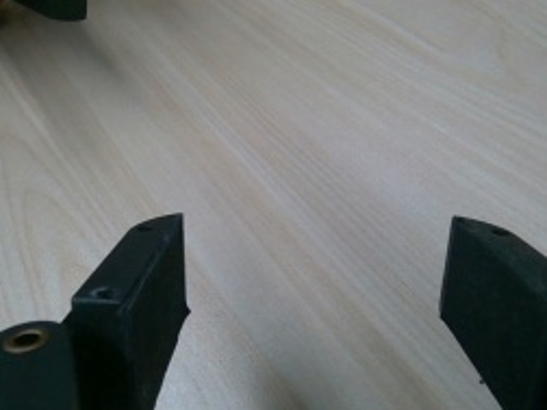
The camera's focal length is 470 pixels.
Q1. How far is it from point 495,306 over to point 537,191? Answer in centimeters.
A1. About 7.9 centimeters, straight-line.

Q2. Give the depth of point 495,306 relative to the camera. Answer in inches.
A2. Its depth is about 3.1 inches.

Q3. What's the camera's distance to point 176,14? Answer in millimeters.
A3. 232 millimeters, roughly.

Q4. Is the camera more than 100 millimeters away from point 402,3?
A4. Yes.

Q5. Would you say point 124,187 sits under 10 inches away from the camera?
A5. Yes.

